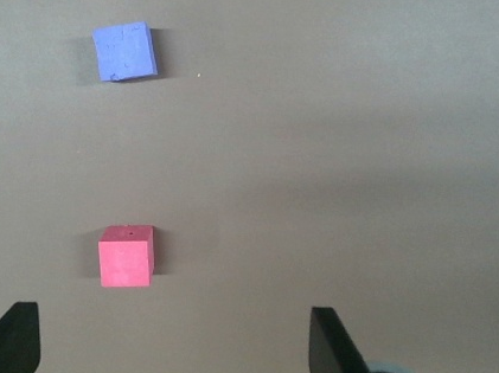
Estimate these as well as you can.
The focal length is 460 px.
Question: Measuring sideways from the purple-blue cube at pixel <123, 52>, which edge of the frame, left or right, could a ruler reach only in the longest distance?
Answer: right

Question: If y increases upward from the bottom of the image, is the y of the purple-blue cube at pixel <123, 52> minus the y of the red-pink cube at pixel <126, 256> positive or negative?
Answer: positive

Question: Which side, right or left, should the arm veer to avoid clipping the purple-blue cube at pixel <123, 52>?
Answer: right

